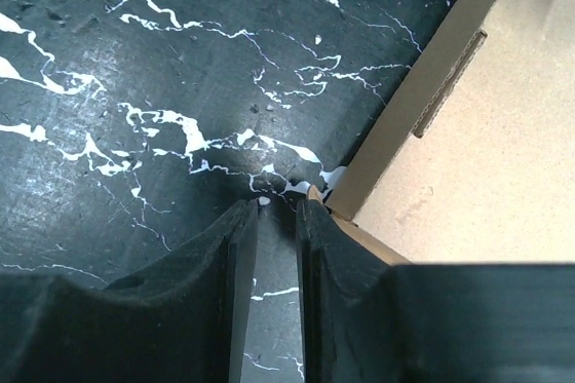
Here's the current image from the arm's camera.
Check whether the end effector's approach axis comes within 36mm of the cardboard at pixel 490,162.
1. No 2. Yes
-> 1. No
